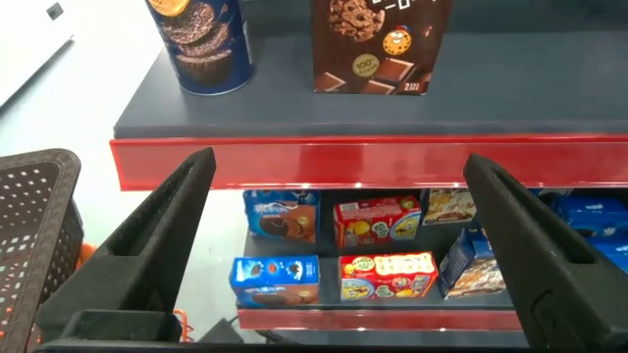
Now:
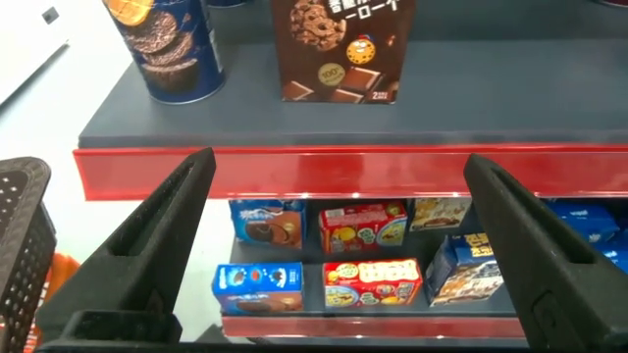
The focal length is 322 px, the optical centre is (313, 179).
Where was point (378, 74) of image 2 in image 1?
[411, 65]
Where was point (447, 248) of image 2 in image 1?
[464, 241]
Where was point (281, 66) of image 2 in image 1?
[315, 57]
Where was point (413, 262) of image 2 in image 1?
[428, 255]
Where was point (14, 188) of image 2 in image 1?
[44, 180]
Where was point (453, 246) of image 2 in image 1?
[470, 239]
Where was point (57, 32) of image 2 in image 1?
[62, 28]
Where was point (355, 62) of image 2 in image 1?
[391, 53]
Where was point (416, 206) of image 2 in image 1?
[430, 200]
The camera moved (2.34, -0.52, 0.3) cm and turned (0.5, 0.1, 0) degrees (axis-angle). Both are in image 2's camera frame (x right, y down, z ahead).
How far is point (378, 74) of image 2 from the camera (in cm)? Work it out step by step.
Same point in image 1: (411, 65)
Lens distortion: small
Without the rotation = (411, 65) rotated by (-0.5, -0.1, 0) degrees = (410, 68)
Disparity in x = 410 - 378 = 32 px
Pixels from centre = 410 - 313 = 97 px
Depth = (focal length * move right - pixels from centre * move ahead) / disparity = (322 * 2.34 - 97 * 0.3) / 32 = (753.48 - 29.1) / 32 = 724.38 / 32 = 22.6 cm
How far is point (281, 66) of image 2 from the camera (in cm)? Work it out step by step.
Same point in image 1: (315, 57)
Lens distortion: small
Without the rotation = (315, 57) rotated by (-0.5, -0.1, 0) degrees = (314, 60)
Disparity in x = 314 - 281 = 33 px
Pixels from centre = 314 - 313 = 1 px
Depth = (focal length * move right - pixels from centre * move ahead) / disparity = (322 * 2.34 - 1 * 0.3) / 33 = (753.48 - 0.3) / 33 = 753.18 / 33 = 22.8 cm
